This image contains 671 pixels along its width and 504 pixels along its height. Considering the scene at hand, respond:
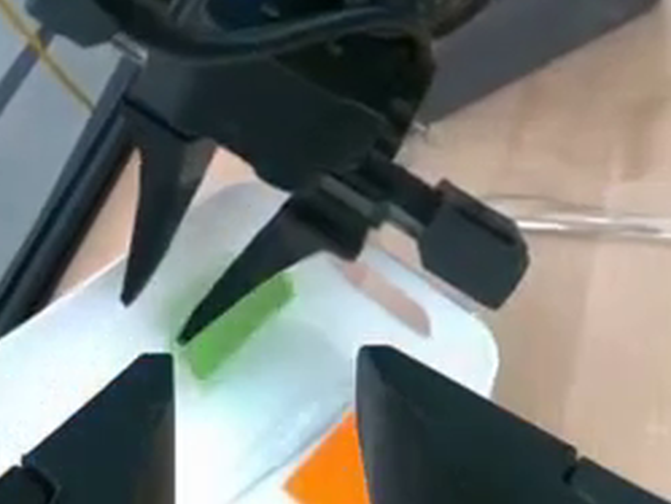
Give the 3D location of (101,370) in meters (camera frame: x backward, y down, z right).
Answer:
(-0.355, 0.050, -0.098)

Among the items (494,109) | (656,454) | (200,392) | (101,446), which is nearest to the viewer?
(101,446)

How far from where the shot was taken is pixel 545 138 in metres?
0.448

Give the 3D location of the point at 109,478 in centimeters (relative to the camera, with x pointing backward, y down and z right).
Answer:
(-7.0, 1.9, -1.9)

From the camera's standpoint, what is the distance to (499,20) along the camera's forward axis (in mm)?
450

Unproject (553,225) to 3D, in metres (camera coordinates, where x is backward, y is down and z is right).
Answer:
(-0.414, -0.012, 0.095)

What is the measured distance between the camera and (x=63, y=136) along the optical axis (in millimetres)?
1863

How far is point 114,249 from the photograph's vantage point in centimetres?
45.5

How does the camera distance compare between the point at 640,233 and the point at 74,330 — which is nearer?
the point at 74,330

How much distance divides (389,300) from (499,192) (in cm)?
9.9

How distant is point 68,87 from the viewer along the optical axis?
1950 millimetres

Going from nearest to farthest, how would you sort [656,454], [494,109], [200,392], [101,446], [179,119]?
[101,446], [179,119], [656,454], [200,392], [494,109]

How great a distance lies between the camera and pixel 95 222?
1.546 feet

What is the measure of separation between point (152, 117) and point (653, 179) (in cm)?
24.6

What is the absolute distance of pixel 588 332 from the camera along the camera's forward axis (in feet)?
1.237

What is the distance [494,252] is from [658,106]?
0.208 meters

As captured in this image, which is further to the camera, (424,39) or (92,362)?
(92,362)

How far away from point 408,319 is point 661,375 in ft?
0.319

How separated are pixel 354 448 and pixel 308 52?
0.179 metres

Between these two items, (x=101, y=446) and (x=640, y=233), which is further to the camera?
(x=640, y=233)

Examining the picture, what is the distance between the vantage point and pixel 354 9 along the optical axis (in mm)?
253

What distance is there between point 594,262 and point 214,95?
0.214m

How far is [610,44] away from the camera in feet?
1.576
